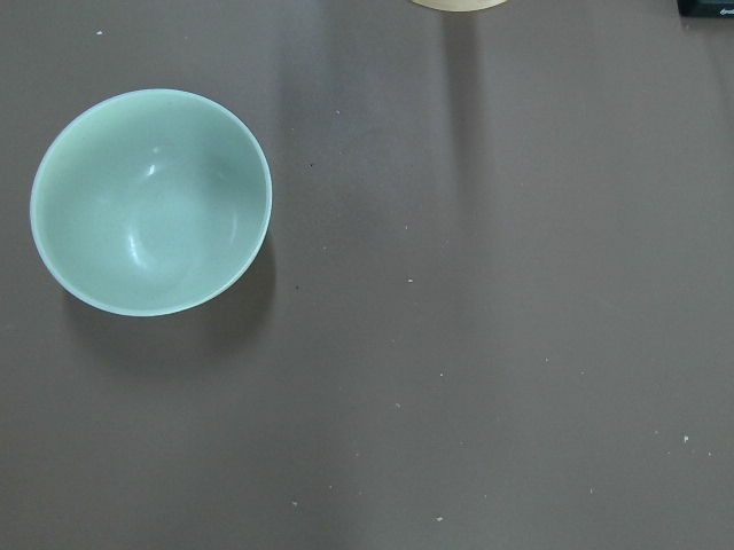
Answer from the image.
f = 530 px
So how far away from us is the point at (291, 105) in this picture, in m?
around 0.377 m
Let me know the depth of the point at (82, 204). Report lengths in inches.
around 13.0 in
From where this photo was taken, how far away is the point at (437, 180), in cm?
around 36.9 cm
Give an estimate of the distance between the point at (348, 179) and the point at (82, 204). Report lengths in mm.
around 170 mm
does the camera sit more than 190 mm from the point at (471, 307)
yes
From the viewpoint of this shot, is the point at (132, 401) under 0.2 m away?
no
